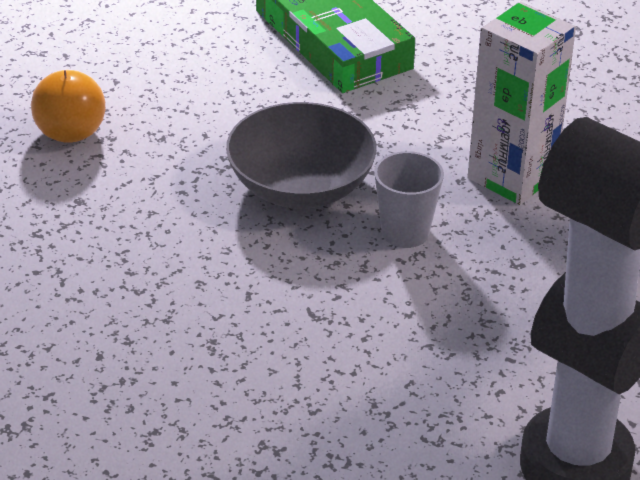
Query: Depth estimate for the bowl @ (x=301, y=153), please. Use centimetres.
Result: ~195 centimetres
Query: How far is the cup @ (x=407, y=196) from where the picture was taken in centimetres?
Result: ~178 centimetres
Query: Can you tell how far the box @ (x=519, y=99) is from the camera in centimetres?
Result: ~182 centimetres
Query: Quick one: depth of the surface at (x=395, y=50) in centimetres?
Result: ~206 centimetres
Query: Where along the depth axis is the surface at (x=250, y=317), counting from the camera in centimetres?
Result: ~176 centimetres
